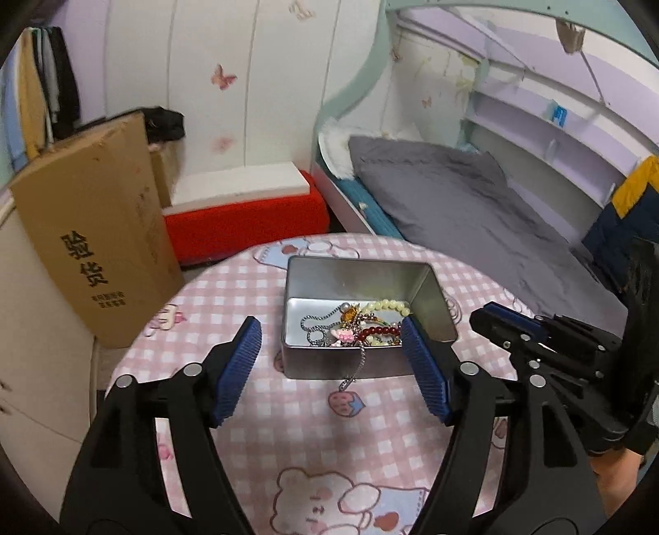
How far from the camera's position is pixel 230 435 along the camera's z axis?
0.157m

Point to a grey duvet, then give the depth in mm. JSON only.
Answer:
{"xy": [465, 210], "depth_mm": 924}

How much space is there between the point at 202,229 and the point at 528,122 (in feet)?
6.252

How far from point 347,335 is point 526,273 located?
796 mm

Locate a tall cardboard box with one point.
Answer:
[94,231]

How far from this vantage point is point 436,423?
0.182 meters

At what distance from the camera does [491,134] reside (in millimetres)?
1415

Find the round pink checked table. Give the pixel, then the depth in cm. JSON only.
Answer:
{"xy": [313, 416], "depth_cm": 18.3}

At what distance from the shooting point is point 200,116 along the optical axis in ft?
3.196

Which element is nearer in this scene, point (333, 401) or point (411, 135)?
point (333, 401)

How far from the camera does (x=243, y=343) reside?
94mm

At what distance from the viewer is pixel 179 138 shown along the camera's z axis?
0.873 m

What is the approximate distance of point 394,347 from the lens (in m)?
0.174

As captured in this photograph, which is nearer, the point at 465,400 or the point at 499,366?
the point at 465,400

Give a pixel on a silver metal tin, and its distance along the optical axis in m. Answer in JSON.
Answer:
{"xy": [362, 274], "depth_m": 0.253}

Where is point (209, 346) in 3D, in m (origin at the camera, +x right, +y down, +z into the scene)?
(-0.118, 0.091, 0.215)

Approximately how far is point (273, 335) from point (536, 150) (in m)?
1.695

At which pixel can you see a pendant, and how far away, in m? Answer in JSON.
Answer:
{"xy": [362, 355], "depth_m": 0.176}

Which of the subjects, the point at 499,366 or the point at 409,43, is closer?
the point at 499,366

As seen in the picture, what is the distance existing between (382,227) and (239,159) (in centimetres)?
83.5

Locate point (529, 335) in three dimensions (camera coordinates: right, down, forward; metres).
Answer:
(0.129, 0.054, 0.122)

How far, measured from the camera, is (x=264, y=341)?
0.760 ft
